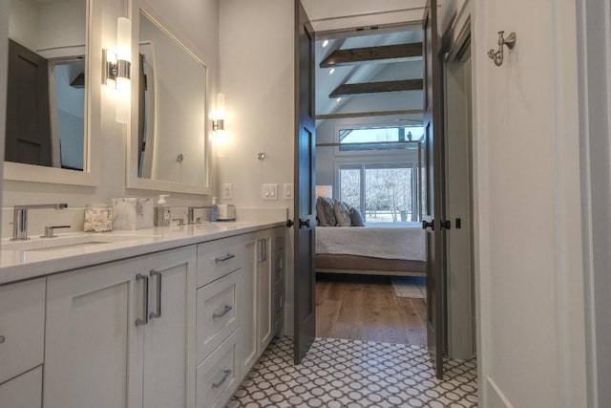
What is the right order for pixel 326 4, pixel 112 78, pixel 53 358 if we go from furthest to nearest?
pixel 326 4 > pixel 112 78 > pixel 53 358

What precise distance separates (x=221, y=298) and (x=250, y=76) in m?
1.82

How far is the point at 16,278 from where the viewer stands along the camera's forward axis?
20.5 inches

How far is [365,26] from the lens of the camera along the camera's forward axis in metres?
2.24

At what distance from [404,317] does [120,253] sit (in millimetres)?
2456

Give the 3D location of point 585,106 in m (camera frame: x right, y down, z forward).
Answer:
(0.63, -0.22, 0.66)

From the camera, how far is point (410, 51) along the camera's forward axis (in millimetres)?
4230

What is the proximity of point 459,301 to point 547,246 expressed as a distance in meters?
1.25

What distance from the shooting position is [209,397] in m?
1.16

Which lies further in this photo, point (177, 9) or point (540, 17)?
point (177, 9)

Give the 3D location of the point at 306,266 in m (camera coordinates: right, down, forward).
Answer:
(0.01, 0.44, 2.08)

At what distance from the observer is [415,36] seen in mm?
5586

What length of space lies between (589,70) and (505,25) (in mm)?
500

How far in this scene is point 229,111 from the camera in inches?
95.5

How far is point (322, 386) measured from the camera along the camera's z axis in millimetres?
1598

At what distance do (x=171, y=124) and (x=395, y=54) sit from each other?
351cm

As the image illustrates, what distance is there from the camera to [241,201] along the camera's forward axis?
2398mm

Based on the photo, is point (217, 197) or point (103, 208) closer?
point (103, 208)

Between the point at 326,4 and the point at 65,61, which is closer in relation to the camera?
the point at 65,61

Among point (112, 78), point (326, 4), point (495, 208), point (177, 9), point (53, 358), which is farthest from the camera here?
point (326, 4)

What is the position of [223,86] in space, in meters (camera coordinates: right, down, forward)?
(-0.68, -0.97, 2.45)

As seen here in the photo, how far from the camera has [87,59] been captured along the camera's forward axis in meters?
1.29

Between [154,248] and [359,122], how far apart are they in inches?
275
